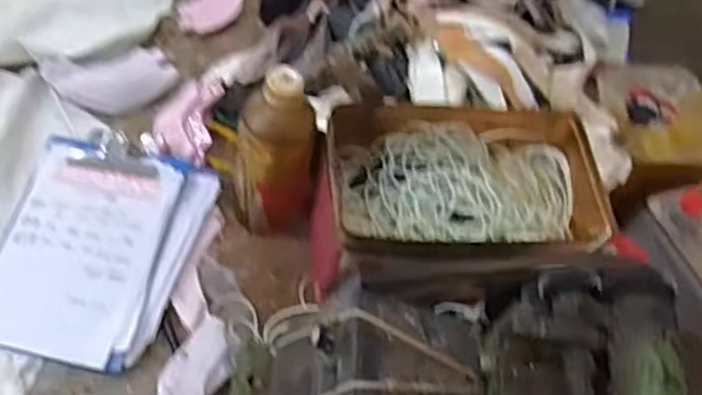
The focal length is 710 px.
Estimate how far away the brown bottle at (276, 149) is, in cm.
64.4
